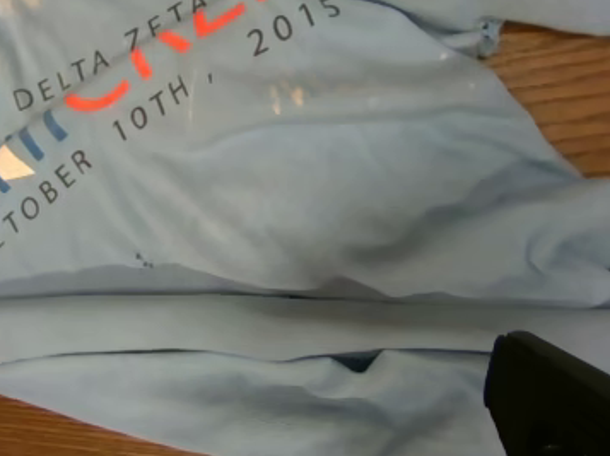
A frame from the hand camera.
> Give the distance from the end effector fingertips to the blue cloth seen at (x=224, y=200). Report lengths in centimetres. No need to be exact.
24
